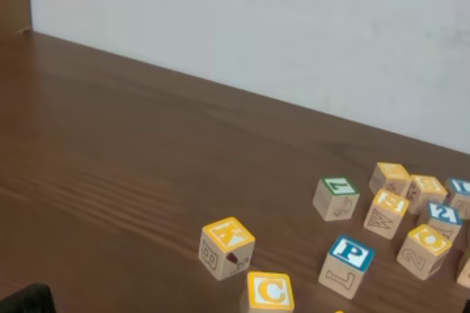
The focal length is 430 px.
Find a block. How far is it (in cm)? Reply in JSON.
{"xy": [267, 303], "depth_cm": 26.9}
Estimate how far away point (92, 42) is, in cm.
67.6
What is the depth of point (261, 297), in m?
0.272
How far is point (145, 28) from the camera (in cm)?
64.0
